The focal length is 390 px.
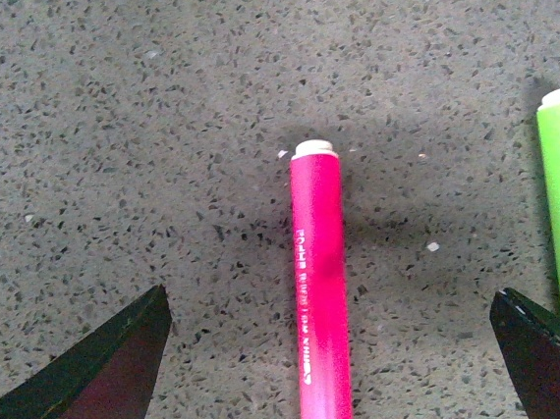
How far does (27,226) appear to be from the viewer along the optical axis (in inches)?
4.69

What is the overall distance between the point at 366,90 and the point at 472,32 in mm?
41

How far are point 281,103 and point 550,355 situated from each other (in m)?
0.09

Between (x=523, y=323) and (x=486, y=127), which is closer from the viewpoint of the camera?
(x=523, y=323)

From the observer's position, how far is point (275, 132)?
0.398ft

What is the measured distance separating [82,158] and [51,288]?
0.04 metres

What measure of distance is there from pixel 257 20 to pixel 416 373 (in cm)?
12.0

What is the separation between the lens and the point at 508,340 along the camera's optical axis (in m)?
0.10

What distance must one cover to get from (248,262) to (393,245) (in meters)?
0.04

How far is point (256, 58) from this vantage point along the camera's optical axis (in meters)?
0.12

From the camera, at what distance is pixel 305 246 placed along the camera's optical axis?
0.358 feet

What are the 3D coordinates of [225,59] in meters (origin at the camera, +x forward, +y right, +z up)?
(0.124, -0.017, 0.048)

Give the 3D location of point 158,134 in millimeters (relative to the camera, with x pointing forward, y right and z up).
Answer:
(122, -37, 23)

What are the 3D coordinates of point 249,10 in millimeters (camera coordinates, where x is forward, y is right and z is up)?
(126, -10, 64)

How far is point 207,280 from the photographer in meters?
0.12

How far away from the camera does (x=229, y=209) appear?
0.391 feet

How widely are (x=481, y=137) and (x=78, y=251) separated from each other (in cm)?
12.9

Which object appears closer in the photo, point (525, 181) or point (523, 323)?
point (523, 323)

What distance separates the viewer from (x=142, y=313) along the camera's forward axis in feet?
0.30

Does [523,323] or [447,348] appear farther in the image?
[447,348]

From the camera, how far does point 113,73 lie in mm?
124
